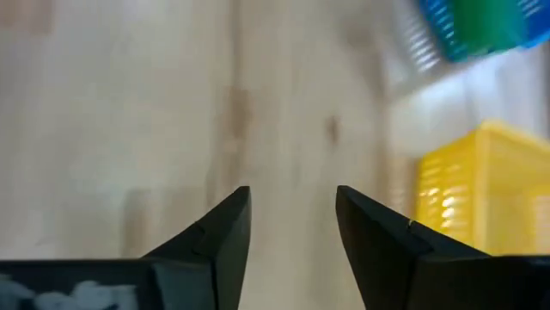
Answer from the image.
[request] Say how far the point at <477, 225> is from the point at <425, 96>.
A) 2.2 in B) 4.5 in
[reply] B) 4.5 in
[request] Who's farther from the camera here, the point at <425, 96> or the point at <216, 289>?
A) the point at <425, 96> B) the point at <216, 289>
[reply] A) the point at <425, 96>
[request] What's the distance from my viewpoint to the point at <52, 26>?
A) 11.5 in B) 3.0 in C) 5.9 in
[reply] C) 5.9 in
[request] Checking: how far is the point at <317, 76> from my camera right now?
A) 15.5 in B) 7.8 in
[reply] B) 7.8 in
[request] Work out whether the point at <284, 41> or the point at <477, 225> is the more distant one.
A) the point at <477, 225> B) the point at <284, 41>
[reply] B) the point at <284, 41>
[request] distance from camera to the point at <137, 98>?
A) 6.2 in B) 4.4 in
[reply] A) 6.2 in
